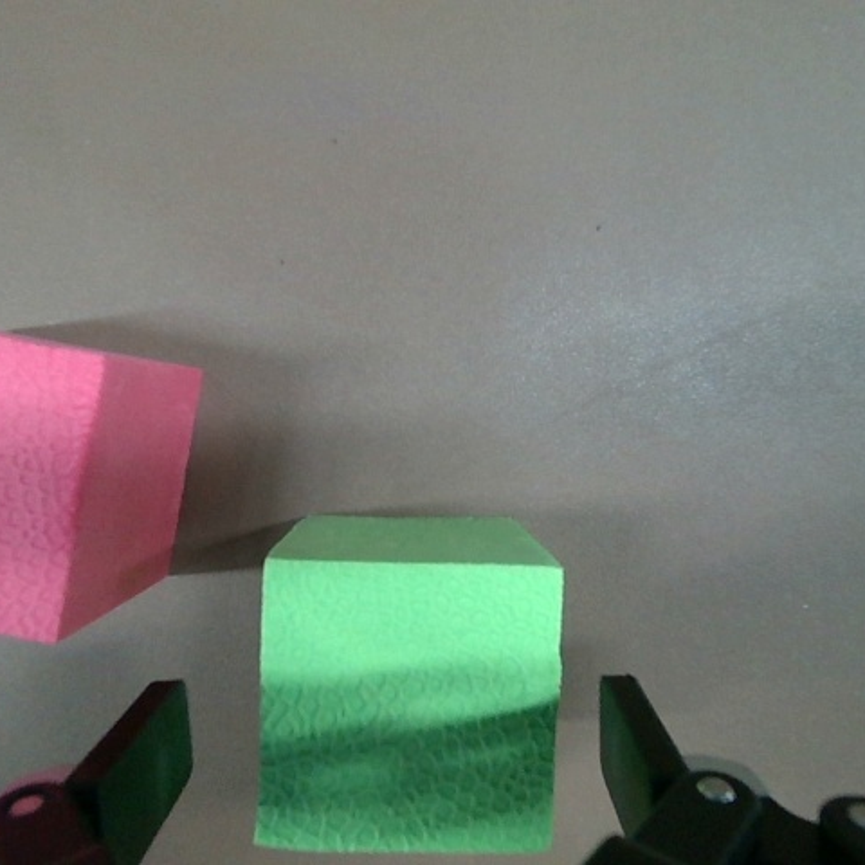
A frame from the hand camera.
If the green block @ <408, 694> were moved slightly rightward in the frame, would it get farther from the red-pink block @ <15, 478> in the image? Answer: Yes
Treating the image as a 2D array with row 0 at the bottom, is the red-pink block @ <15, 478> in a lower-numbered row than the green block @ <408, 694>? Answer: No
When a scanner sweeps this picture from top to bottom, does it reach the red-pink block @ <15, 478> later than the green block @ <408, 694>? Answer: No
